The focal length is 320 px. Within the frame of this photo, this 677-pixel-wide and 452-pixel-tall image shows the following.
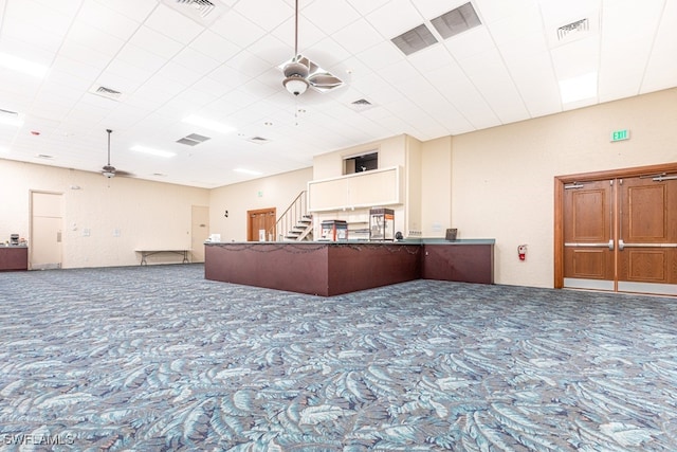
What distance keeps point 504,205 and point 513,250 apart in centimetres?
101

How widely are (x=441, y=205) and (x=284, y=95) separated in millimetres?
4617

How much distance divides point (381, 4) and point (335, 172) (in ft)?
19.2

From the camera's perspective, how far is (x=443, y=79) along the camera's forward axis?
18.1 ft

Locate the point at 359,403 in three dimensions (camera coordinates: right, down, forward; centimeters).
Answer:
(12, 100, 183)

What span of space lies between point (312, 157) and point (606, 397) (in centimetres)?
936

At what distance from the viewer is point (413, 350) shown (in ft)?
8.86

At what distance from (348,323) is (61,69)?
5.90 metres

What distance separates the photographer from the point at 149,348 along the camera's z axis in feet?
8.92

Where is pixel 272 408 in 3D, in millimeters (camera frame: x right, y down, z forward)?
(-360, 992, 1769)

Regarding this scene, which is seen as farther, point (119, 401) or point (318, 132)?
point (318, 132)

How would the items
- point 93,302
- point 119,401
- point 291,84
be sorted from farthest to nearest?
point 93,302 → point 291,84 → point 119,401

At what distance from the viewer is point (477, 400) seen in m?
1.87

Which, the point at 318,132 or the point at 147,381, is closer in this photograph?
the point at 147,381

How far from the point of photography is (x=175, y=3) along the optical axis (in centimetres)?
377

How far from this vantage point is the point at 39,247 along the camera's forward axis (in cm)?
1103

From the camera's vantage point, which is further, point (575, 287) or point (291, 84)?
point (575, 287)

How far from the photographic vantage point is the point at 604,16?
13.0 feet

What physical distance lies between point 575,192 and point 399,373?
21.0ft

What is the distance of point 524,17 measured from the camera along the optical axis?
4.02m

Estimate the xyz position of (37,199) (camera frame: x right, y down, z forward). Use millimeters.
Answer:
(-10208, -897, 11008)

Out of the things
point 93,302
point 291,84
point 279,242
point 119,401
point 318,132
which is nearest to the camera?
point 119,401

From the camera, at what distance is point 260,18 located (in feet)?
13.3
